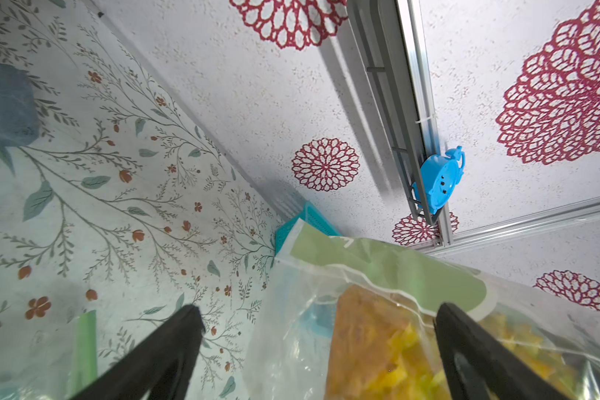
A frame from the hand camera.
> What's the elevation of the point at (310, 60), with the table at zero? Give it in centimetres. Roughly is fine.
About 24 centimeters.
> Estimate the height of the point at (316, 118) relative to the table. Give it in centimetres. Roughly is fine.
About 19 centimeters.
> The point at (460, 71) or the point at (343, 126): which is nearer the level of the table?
The point at (343, 126).
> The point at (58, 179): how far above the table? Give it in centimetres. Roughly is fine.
About 0 centimeters.
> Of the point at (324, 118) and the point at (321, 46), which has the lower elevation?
The point at (324, 118).
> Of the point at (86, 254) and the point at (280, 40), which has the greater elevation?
The point at (280, 40).
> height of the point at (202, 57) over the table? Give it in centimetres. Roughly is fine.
About 7 centimeters.
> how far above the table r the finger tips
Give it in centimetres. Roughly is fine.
About 29 centimeters.
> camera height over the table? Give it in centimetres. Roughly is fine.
About 33 centimeters.
